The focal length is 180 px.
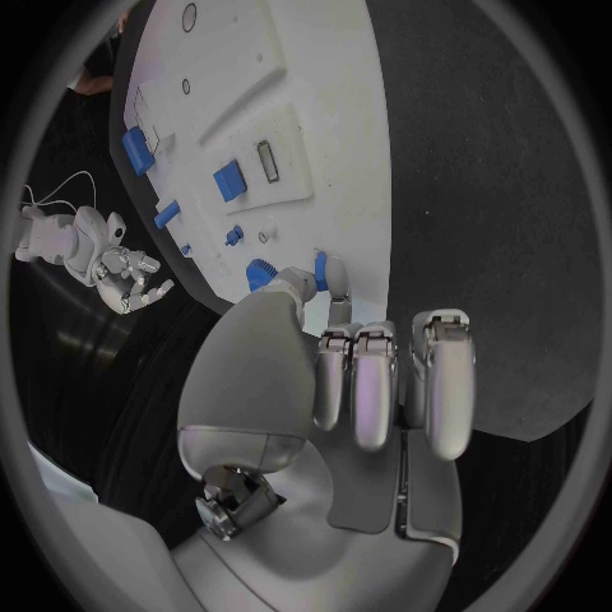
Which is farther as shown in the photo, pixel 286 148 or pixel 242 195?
pixel 242 195

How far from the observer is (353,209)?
104mm

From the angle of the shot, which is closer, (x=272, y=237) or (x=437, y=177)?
(x=437, y=177)

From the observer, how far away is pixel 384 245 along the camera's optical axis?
0.360 feet

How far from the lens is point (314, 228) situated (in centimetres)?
12.9

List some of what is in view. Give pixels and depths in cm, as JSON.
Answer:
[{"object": "blue block", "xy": [230, 179], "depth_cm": 10.7}, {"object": "task board", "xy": [295, 162], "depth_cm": 9.2}]

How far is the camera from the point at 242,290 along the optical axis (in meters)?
0.261

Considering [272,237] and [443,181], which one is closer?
[443,181]

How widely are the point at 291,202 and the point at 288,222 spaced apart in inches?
0.65

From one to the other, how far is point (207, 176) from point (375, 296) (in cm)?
18.8

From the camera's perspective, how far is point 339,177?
9.4 cm

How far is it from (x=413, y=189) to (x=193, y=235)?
27.7 centimetres

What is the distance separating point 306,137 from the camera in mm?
85

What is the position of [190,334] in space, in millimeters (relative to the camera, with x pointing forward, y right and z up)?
(816, -661, -130)

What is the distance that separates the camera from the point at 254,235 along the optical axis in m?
0.167

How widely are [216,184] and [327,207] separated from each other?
111mm

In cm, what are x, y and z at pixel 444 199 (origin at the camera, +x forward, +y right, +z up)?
(7.2, 7.9, 4.9)

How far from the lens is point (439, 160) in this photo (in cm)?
6.2
